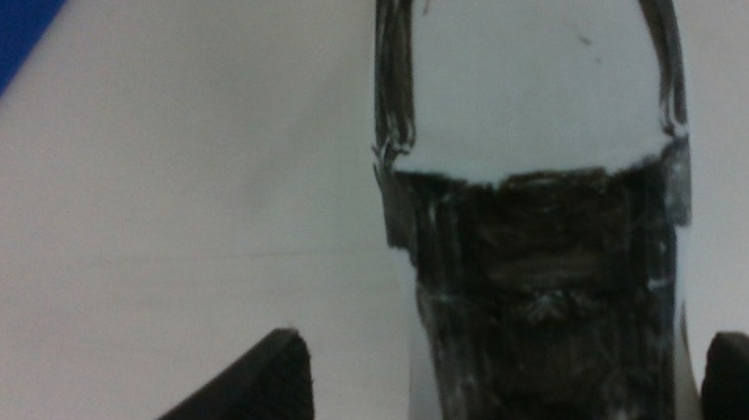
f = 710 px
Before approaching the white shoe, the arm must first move 0.3 cm to the right and 4.4 cm up.
